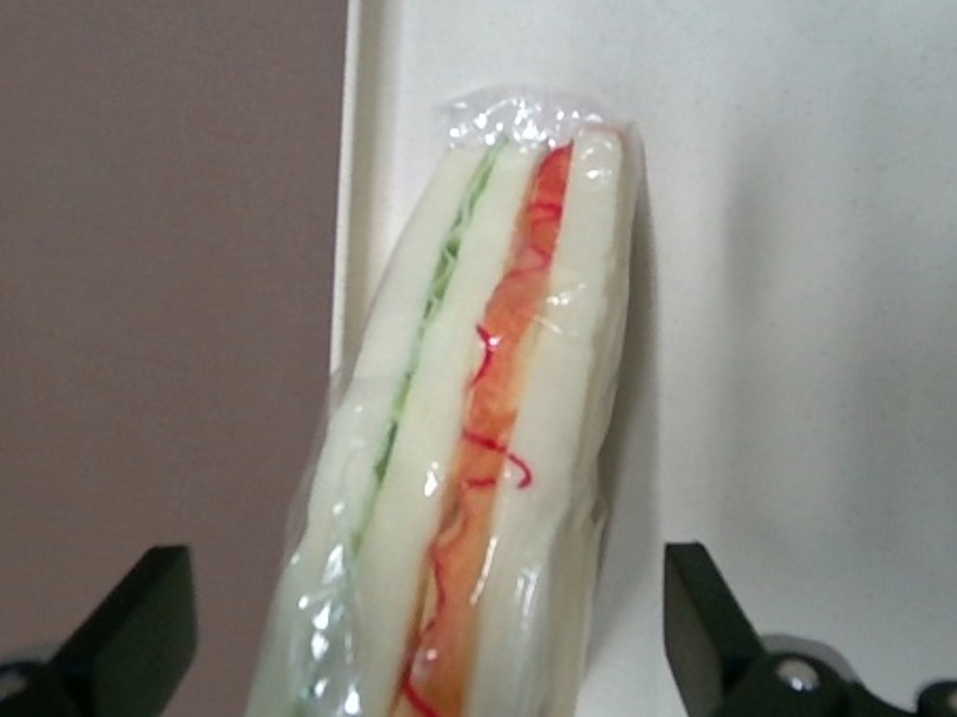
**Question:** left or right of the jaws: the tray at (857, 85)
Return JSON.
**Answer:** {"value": "right"}

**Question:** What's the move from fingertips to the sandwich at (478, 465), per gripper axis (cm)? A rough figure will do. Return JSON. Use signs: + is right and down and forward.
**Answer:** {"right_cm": 1, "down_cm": -2, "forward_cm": 0}

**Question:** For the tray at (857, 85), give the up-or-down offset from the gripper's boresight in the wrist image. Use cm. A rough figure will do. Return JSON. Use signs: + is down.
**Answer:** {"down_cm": -9}

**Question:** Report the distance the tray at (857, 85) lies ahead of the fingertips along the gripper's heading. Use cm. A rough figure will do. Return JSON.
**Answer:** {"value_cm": 3}

